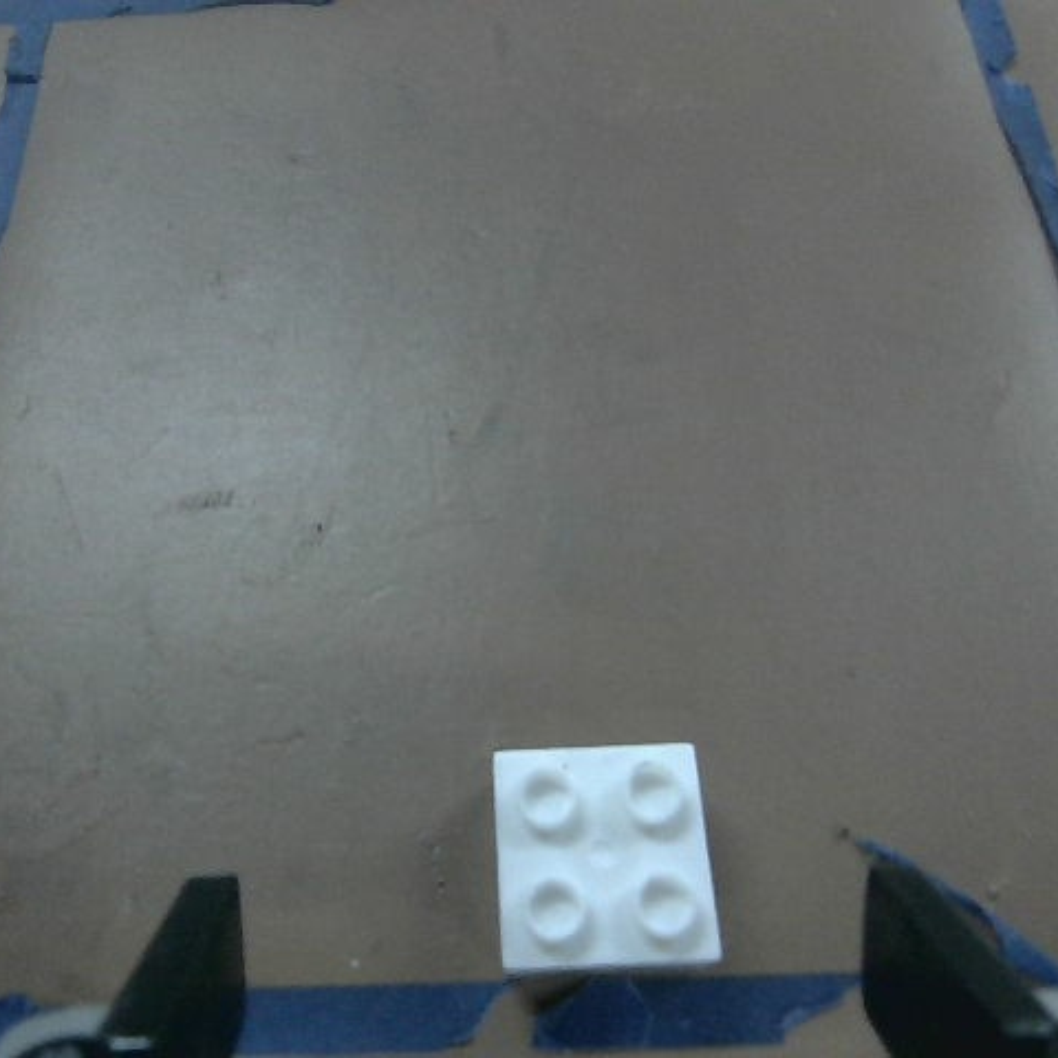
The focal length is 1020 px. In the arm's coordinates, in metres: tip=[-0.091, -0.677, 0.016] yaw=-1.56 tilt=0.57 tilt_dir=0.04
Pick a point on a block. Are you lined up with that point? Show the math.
Block: at (602, 836)
Spot straight below the gripper: (549, 905)
Error right in the image ≈ 0.008 m
Error up in the image ≈ 0.008 m
Image right, in the arm's axes = (cos(yaw), sin(yaw)) = (cos(-1.56), sin(-1.56)) = (0.011, -1.000)
Image up, in the arm's axes = (-sin(yaw), cos(yaw)) = (1.000, 0.011)
Move = error right · image right + error up · image up = 0.008 · (0.011, -1.000) + 0.008 · (1.000, 0.011) = (0.008, -0.008) m
Goal = tip + move = (-0.091, -0.677) + (0.008, -0.008) = (-0.083, -0.685) m
Distance to move = √(0.008² + (-0.008)²) = 0.011 m
Lined up (within 0.02 m)? 0.011 < 0.02, so yes
